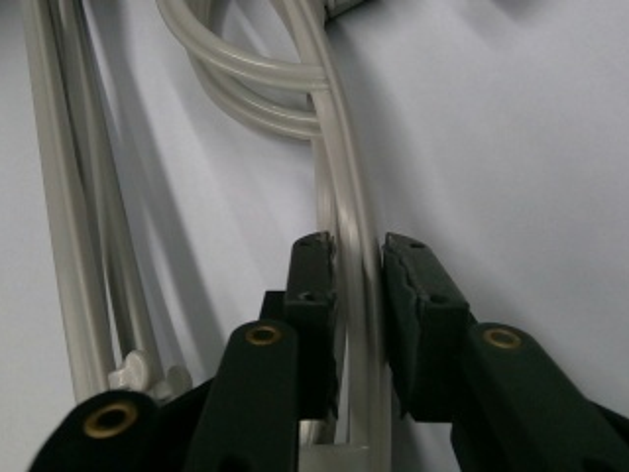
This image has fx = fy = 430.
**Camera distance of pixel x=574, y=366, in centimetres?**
Approx. 11.0 cm.

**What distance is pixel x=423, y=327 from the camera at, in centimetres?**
Approx. 7.1 cm.

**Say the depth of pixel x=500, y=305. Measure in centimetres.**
Approx. 12.0 cm.

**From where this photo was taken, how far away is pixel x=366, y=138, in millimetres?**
Approx. 149 mm.

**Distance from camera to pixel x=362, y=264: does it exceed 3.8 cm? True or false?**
True.

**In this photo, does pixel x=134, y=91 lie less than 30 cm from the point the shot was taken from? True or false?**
True.

